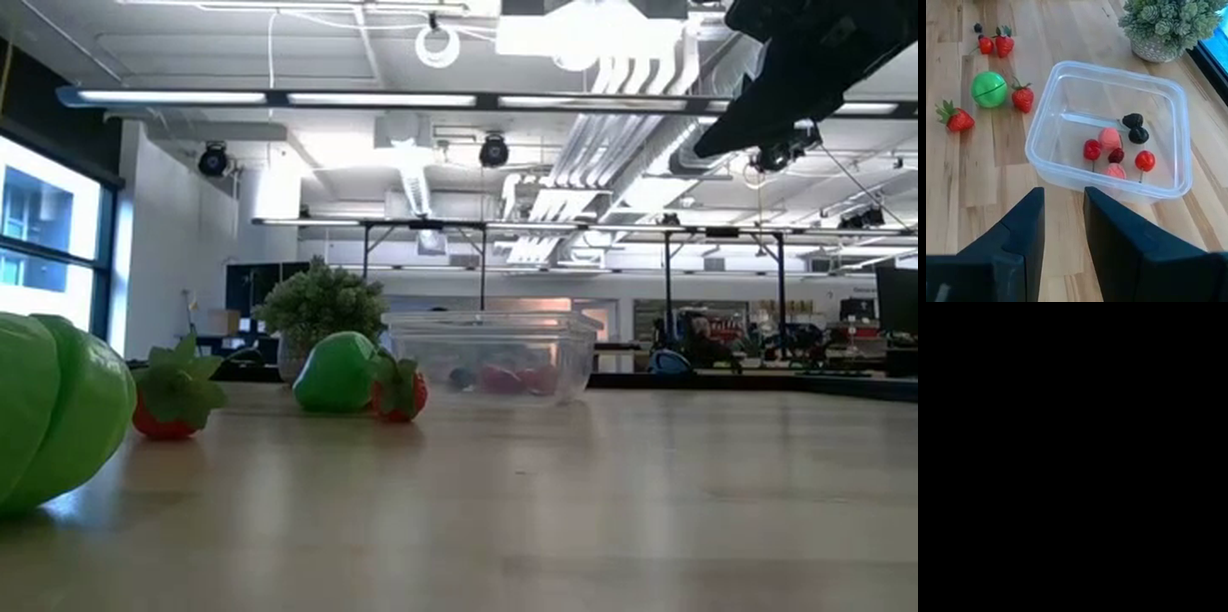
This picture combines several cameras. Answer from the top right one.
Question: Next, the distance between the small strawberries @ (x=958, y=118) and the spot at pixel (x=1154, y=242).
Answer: 32.5 centimetres.

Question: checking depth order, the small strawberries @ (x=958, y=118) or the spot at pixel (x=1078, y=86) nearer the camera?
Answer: The small strawberries @ (x=958, y=118).

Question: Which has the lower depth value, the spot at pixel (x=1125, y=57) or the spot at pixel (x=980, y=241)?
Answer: The spot at pixel (x=980, y=241).

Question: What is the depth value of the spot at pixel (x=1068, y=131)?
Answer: 37.8 centimetres.

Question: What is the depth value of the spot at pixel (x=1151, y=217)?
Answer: 32.5 centimetres.

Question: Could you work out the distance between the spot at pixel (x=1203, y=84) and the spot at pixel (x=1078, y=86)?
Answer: 22.4 centimetres.

